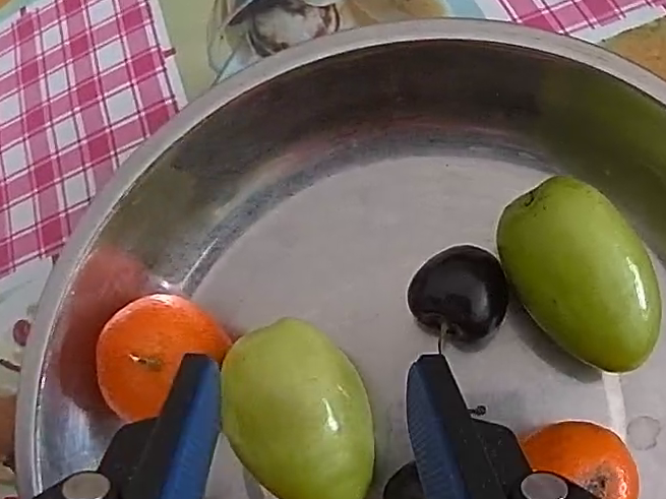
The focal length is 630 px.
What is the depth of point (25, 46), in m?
0.26
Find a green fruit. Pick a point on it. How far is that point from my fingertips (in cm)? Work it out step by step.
Where the fingertips would meet: at (312, 378), depth ≈ 12.9 cm
Green fruit: at (297, 423), depth ≈ 14.5 cm
Forward = object depth - fingertip depth = 14.5 - 12.9 = 1.6 cm
Right of the fingertips ≈ -0.3 cm
Down from the fingertips ≈ 1.6 cm
Distance = sqrt(forward^2 + right^2 + down^2) = sqrt(1.6^2 + (-0.3)^2 + 1.6^2) = 2.3 cm
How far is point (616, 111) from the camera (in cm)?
16.5
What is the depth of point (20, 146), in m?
0.24
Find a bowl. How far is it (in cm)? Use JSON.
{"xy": [348, 157], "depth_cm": 19.9}
